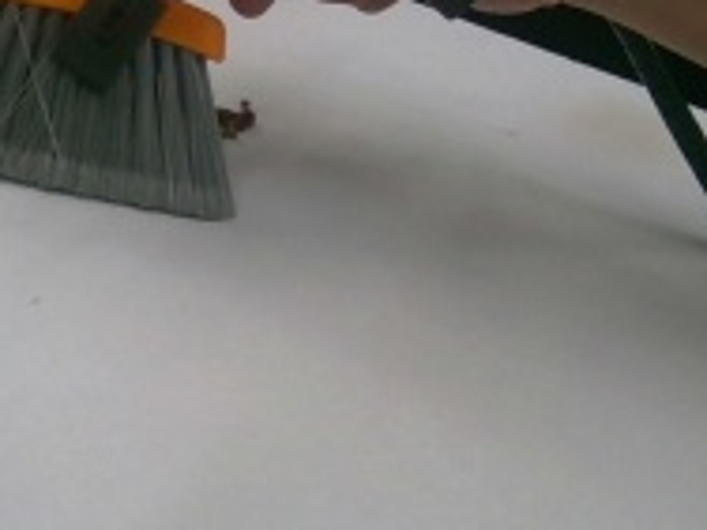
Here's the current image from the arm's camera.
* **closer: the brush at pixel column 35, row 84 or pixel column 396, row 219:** brush at pixel column 35, row 84
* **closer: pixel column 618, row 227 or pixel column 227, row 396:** pixel column 227, row 396
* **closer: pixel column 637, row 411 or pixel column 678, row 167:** pixel column 637, row 411
